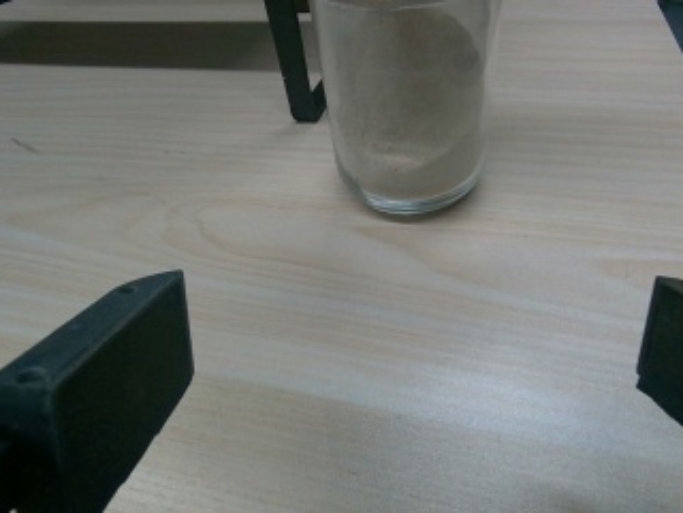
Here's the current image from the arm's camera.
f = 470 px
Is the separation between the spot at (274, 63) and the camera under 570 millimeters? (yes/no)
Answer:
Yes
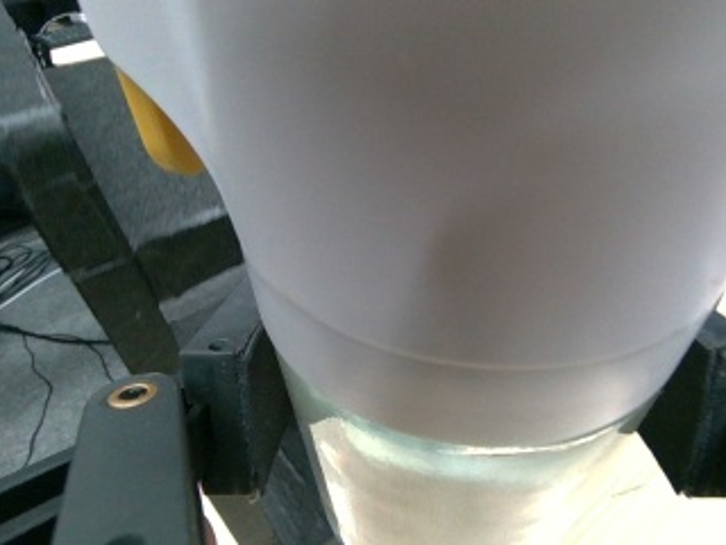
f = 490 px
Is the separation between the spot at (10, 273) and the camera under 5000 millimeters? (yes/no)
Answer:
Yes
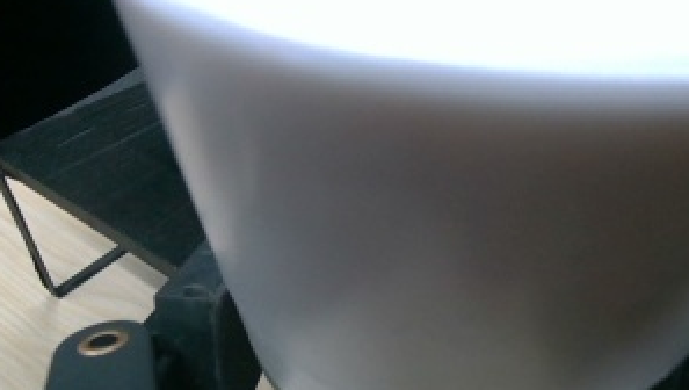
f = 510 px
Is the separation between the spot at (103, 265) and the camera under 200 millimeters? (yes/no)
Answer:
No
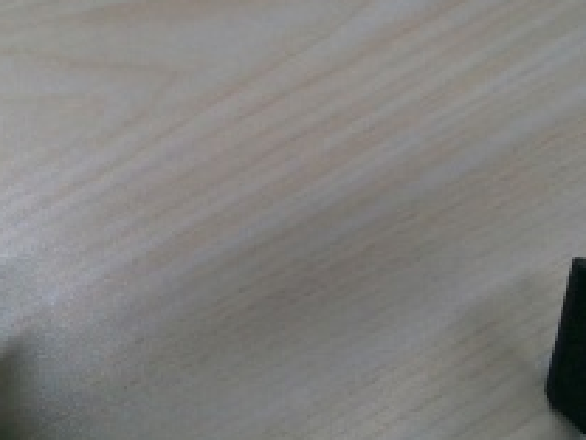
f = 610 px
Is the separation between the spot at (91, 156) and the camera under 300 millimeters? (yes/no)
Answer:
Yes
